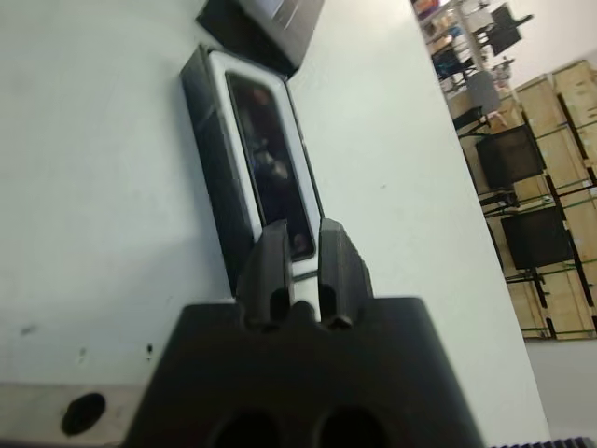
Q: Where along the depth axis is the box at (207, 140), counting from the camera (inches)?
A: Depth: 4.5 inches.
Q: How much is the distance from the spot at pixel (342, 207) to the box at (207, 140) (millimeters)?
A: It comes to 105 millimeters.
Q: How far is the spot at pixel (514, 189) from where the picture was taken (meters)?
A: 2.548 meters.
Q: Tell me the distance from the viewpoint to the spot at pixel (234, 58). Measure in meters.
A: Estimated at 0.122 meters.
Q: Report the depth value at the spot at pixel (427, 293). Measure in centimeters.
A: Its depth is about 25.7 centimeters.
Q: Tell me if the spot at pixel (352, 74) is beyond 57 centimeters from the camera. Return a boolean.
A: False
